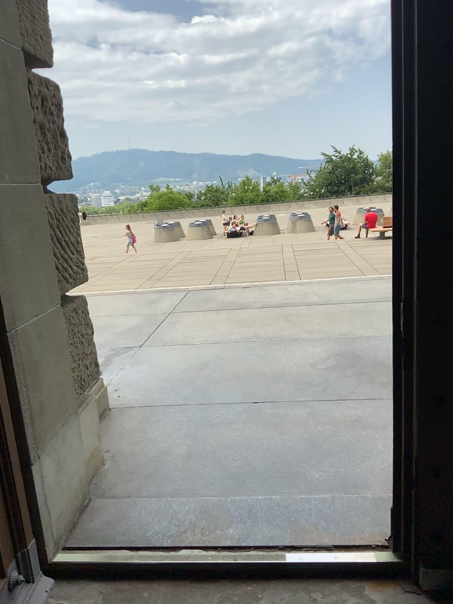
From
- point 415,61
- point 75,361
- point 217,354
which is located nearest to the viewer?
point 415,61

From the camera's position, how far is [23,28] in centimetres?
203

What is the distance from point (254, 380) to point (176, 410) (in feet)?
2.35

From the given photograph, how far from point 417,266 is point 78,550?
5.54ft

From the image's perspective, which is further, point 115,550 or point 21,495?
point 115,550

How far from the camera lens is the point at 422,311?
5.07 ft

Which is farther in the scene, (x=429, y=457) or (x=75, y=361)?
(x=75, y=361)

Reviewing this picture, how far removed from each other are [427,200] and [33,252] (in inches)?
56.5

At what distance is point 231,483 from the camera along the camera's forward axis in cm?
243

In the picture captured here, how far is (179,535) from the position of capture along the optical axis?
2061 mm

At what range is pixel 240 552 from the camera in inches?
76.8

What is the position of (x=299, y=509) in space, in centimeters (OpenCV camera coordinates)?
(31, 91, 218)

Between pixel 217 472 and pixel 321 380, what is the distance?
4.42 feet

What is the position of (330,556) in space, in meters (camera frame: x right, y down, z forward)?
(0.39, 0.97, 1.90)

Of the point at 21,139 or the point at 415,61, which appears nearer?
the point at 415,61

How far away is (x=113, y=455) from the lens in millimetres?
2748

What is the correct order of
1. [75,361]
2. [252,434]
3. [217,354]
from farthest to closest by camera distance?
[217,354], [252,434], [75,361]

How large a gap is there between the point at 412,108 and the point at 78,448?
6.45 feet

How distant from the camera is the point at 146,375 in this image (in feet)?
13.0

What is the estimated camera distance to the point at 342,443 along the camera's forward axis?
2707 millimetres

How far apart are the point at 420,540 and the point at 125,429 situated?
184cm

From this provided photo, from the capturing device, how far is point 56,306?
2160mm

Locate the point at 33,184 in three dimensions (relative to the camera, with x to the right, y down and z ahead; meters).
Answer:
(-0.77, -0.46, 1.98)
